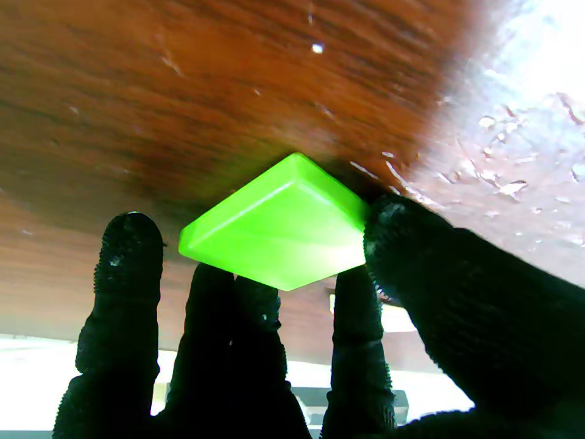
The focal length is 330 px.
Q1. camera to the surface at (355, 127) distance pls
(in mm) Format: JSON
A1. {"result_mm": 72}

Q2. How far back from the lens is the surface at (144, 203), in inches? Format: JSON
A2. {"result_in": 3.9}

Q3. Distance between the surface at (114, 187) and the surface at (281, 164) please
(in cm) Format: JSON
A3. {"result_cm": 5.0}

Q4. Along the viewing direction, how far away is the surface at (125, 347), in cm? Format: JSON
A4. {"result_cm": 8.2}

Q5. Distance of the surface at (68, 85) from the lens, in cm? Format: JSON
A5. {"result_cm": 6.1}

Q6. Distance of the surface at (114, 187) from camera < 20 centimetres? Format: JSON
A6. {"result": true}

